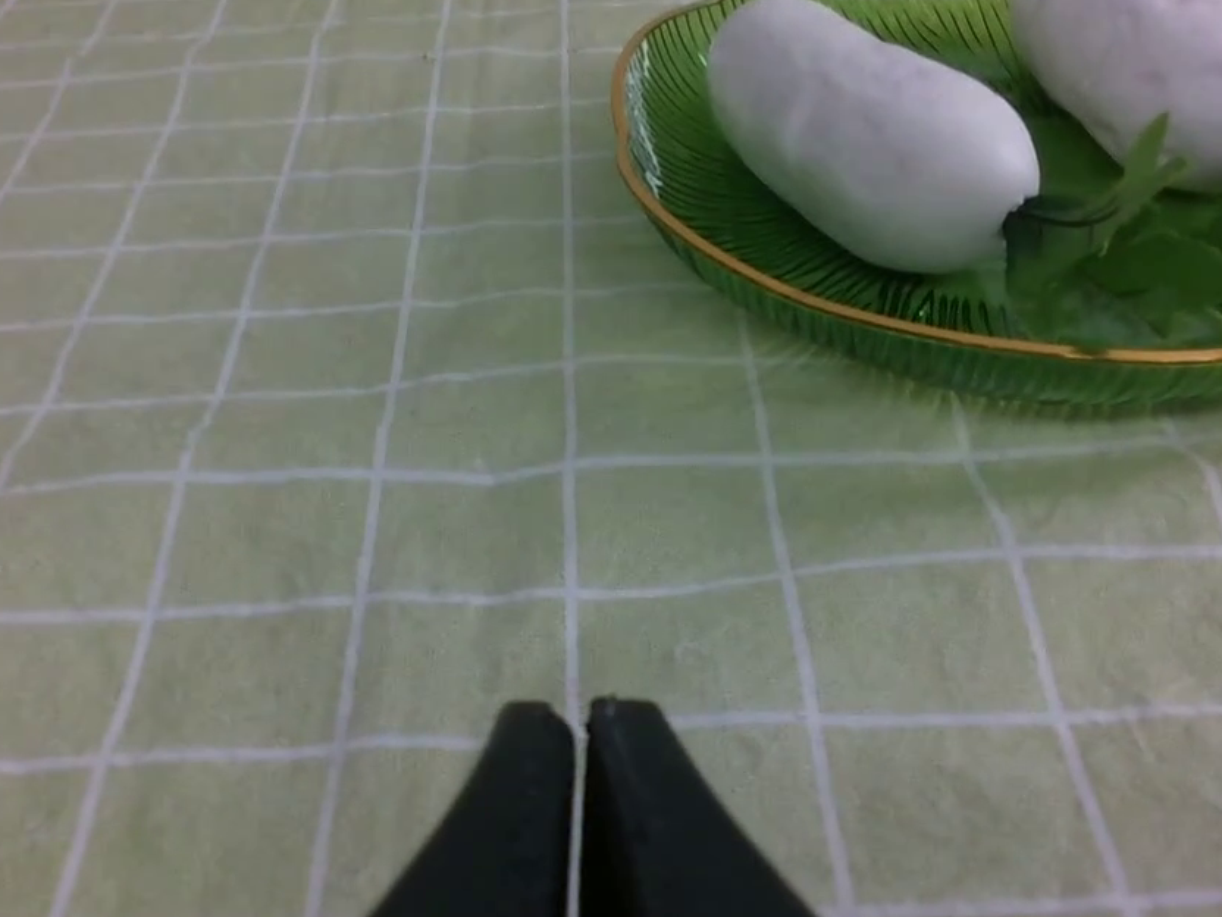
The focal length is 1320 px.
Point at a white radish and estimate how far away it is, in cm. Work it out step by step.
Location: (873, 135)
Edges: (819, 228), (909, 50)
Span in pixels = sqrt((909 - 819)^2 + (228 - 50)^2) = 199 px
True span: about 5.1 cm
Distance from the camera = focal length * true span / span in pixels = 1320 * 5.1 / 199 = 33.8 cm
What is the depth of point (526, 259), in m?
0.398
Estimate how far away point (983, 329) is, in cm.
34.7
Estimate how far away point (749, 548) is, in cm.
30.0
